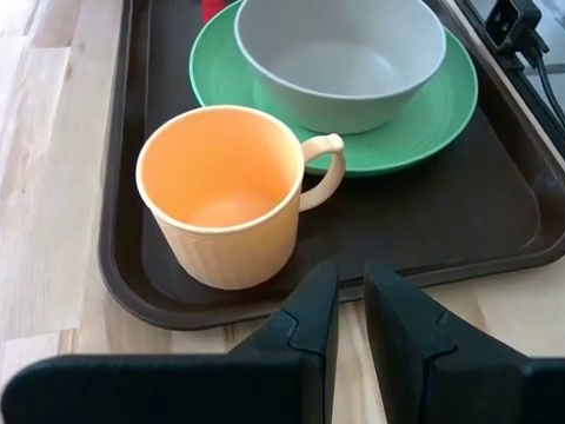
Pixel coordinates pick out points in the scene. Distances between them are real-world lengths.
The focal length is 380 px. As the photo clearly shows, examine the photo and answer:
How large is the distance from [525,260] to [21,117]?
1.385ft

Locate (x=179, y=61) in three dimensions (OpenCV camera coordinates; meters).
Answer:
(-0.100, -0.148, 0.387)

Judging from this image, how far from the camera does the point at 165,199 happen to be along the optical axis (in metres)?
0.223

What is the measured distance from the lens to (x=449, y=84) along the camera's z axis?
339mm

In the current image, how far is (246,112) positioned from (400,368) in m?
0.181

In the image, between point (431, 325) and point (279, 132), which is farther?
point (279, 132)

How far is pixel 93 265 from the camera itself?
0.270 meters

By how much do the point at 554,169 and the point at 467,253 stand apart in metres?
0.109

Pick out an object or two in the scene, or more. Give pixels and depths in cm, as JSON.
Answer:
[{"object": "cup", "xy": [224, 193], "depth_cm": 26.6}]

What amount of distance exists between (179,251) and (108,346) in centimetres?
7.6

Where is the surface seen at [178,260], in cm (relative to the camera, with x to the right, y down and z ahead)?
(-7.0, 3.3, 26.9)

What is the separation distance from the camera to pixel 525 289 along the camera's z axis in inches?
10.04

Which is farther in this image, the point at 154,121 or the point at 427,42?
the point at 154,121

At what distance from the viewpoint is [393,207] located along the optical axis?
0.292 m

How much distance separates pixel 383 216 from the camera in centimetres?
28.8

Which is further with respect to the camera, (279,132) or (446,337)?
(279,132)

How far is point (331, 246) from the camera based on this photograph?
273mm

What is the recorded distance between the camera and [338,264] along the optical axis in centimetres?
26.6
